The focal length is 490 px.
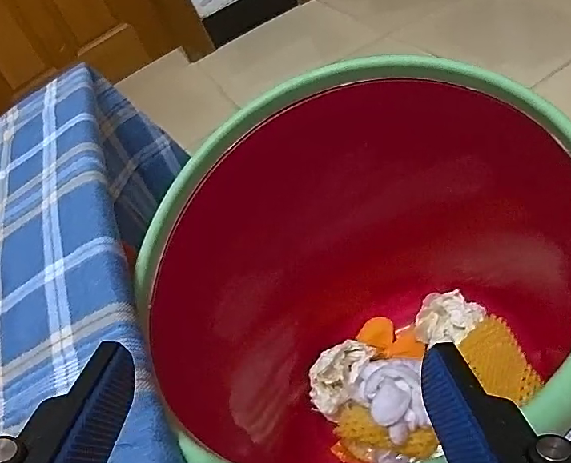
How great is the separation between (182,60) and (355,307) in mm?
1511

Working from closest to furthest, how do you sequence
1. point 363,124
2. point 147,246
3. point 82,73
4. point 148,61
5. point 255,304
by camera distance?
point 147,246
point 363,124
point 255,304
point 82,73
point 148,61

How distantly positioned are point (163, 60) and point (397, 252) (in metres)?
1.618

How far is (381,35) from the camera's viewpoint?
136.9cm

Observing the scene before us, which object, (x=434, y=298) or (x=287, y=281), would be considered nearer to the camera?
(x=287, y=281)

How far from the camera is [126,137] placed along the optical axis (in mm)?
470

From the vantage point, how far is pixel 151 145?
19.28 inches

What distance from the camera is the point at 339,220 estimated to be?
13.91 inches

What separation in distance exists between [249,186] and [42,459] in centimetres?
25.1

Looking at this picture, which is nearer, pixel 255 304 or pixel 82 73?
pixel 255 304

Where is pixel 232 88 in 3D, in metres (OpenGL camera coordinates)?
(-0.159, 0.430, -1.438)

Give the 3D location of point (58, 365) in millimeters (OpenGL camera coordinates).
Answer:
(-101, -60, -198)

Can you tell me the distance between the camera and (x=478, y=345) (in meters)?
0.333

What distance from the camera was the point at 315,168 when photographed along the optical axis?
321mm

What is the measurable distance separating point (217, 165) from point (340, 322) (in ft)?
0.651

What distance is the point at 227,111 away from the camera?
4.490 ft

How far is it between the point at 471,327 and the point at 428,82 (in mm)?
205

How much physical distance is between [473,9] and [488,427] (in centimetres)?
151.7

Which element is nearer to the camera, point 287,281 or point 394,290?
point 287,281

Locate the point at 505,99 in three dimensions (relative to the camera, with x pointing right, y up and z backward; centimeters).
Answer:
(11.5, 6.9, -23.4)

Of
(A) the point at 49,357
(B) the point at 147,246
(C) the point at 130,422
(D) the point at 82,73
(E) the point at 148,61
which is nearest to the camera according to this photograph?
(C) the point at 130,422

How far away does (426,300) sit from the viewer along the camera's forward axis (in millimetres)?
419

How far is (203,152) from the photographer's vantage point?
28.9 centimetres
